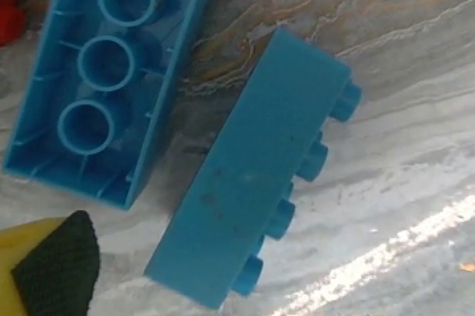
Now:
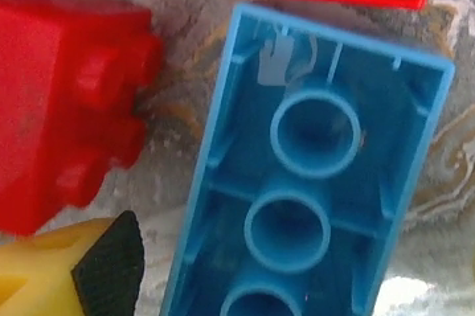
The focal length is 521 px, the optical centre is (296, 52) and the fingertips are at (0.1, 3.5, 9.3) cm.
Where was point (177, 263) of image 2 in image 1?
[32, 82]
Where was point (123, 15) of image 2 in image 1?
out of view
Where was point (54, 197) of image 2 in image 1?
out of view
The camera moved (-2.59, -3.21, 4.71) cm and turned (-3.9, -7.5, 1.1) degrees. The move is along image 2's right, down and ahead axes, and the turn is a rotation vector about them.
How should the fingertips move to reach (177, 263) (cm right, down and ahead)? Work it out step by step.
Same point in image 1: (32, 82)
Lens distortion: small
Corrected for the turn = (32, 82) rotated by (3.9, 7.5, -1.1) degrees = (113, 50)
Parallax in y = 50 - 263 = -213 px
Pixels from centre = 50 - 52 = -2 px
Depth = (focal length × move down - pixels from centre × move ahead) / parallax = (521 × (-3.21) - (-2) × 4.71) / (-213) = (-1672.41 - (-9.42)) / (-213) = -1662.99 / (-213) = 7.8 cm
Right of the camera = (x - centre x) × depth / focal length = (177 - 296) × 7.8 / 521 = -1.8 cm
Down from the camera = (y - centre y) × depth / focal length = (263 - 52) × 7.8 / 521 = 3.2 cm
From the fingertips = (right, down, depth) - fingertips = (-1.8, 3.2, 7.8) - (0.1, 3.5, 9.3) = (-1.9, -0.3, -1.5) cm
Between the fingers? yes
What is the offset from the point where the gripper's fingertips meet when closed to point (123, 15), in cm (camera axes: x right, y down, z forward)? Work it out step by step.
Same point in image 1: out of view, so can't triangulate
Depth ≈ 8.4 cm
Right of the camera = (x - centre x) × depth / focal length = (123 - 296) × 8.4 / 521 = -2.8 cm
Down from the camera = (y - centre y) × depth / focal length = (15 - 52) × 8.4 / 521 = -0.6 cm
From the fingertips = (right, down, depth) - fingertips = (-2.8, -0.6, 8.4) - (0.1, 3.5, 9.3) = (-2.9, -4.1, -0.9) cm
Between the fingers? no
